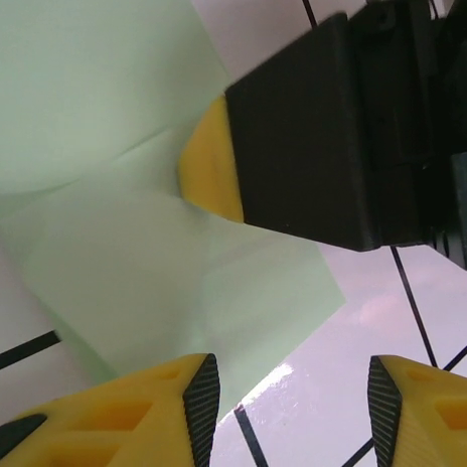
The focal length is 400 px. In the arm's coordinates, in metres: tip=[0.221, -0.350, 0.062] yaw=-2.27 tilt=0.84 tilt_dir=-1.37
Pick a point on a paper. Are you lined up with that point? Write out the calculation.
Paper: pixel (120, 237)
Spot straight below the gripper: (205, 347)
Offset right in the image: about -0.031 m
Offset up in the image: about 0.037 m
Image right, in the arm's axes = (cos(yaw), sin(yaw)) = (cos(-2.27), sin(-2.27)) = (-0.644, -0.765)
Image up, in the arm's axes = (-sin(yaw), cos(yaw)) = (0.765, -0.644)
Move = offset right * image right + offset up * image up = -0.031 * (-0.644, -0.765) + 0.037 * (0.765, -0.644) = (0.048, 0.000) m
Goal = tip + move = (0.221, -0.350) + (0.048, 0.000) = (0.269, -0.350) m
Distance to move = sqrt(0.048^2 + 0.000^2) = 0.048 m
Lined up (within 0.02 m)? 0.048 >= 0.02, so no
